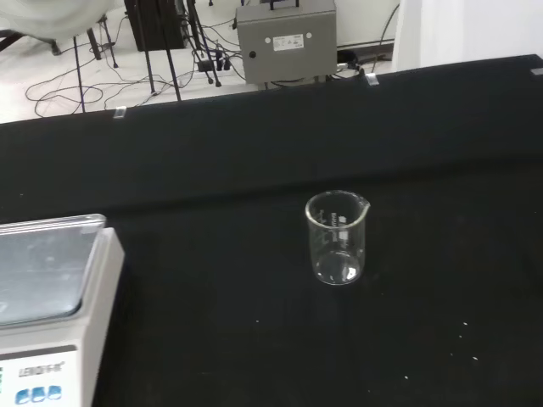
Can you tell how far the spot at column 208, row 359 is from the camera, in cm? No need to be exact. Roughly 55 centimeters
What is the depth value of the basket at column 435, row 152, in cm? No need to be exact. Not in frame
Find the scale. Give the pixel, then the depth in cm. column 47, row 297, 55 centimeters
